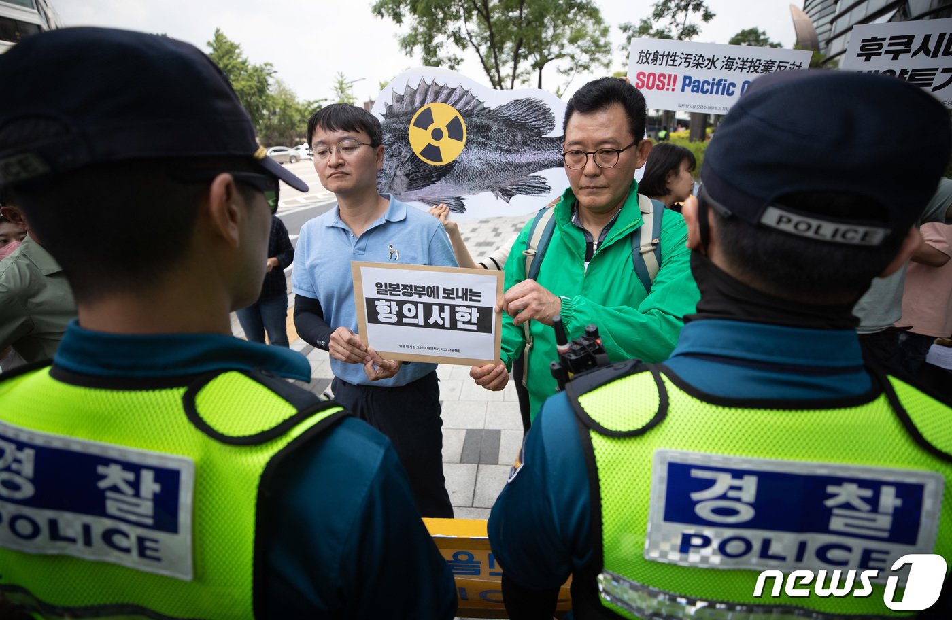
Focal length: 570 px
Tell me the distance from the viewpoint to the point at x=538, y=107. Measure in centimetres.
Roughly 145.6 cm.
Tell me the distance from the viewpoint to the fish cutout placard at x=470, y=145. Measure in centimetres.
Roughly 147.6 cm.
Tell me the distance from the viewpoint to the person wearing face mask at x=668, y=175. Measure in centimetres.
Roughly 193.5 cm.
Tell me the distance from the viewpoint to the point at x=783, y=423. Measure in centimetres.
Roughly 61.0 cm.
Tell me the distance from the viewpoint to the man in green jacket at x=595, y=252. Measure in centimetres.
Roughly 114.9 cm.
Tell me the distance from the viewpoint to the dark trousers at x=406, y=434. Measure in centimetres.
Roughly 139.9 cm.
